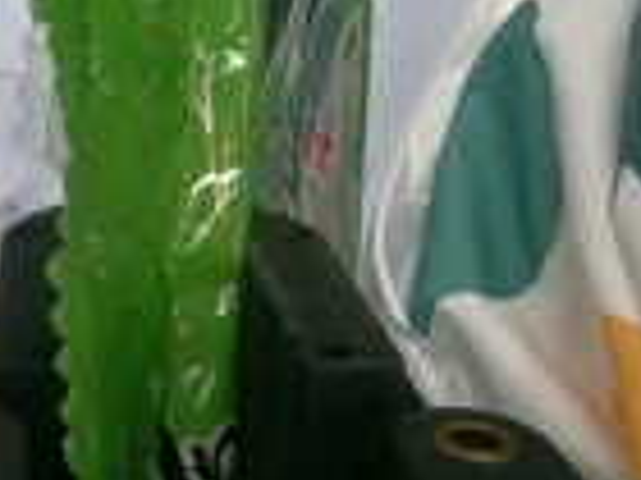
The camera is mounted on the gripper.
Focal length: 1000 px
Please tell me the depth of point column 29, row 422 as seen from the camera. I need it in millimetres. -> 81 millimetres
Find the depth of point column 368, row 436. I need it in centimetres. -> 8.4 centimetres
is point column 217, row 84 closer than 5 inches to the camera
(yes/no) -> Yes
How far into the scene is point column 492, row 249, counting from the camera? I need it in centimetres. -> 33.8 centimetres
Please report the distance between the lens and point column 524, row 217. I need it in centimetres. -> 34.0 centimetres
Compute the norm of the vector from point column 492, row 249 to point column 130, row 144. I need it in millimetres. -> 262 millimetres
